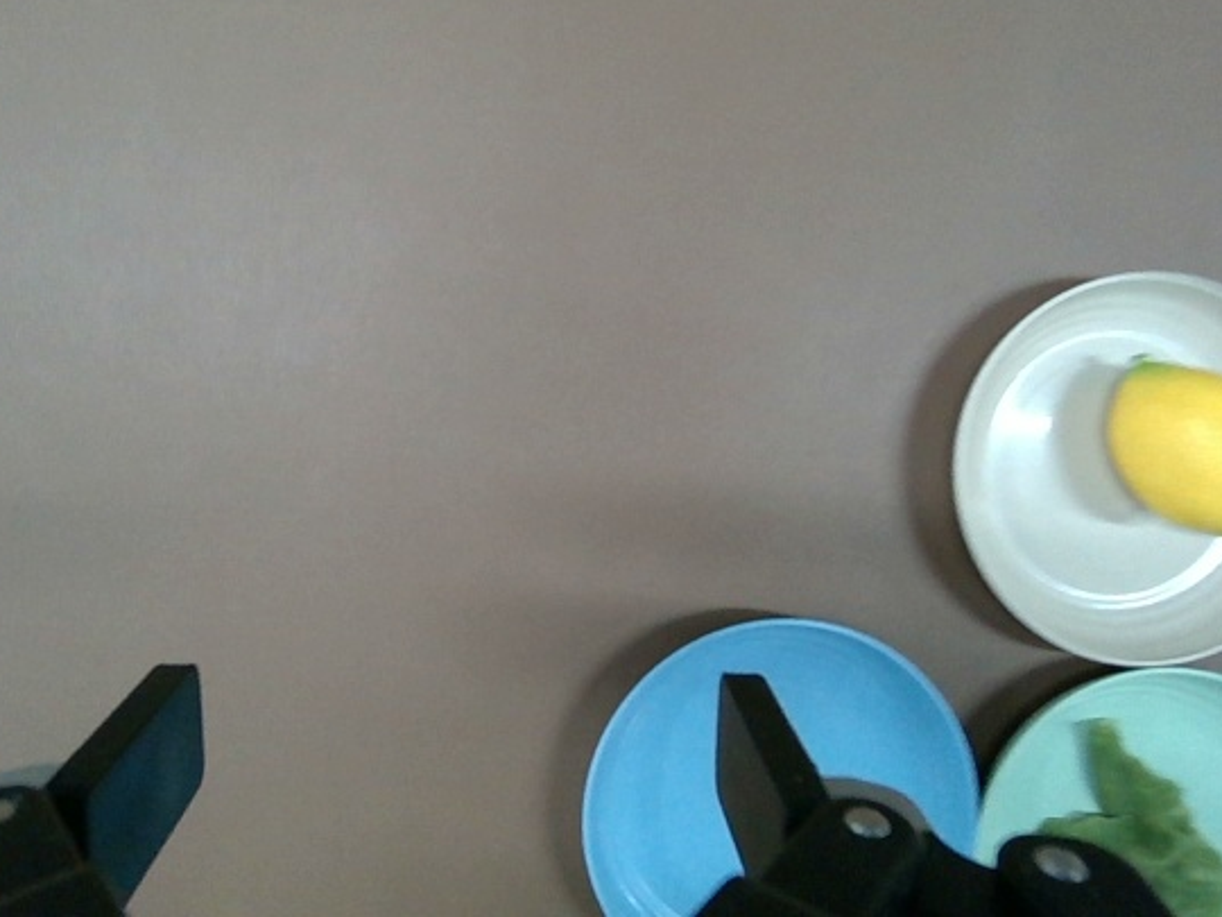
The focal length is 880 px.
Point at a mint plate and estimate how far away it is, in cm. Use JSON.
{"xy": [1030, 759], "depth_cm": 44.2}
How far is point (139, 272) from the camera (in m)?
0.443
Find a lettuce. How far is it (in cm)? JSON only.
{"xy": [1146, 829], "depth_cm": 44.2}
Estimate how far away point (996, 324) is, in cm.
46.1
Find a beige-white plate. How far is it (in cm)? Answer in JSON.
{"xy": [1042, 510], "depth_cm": 45.1}
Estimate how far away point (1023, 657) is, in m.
0.462
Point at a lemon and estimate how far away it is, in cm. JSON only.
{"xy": [1173, 442], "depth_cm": 41.3}
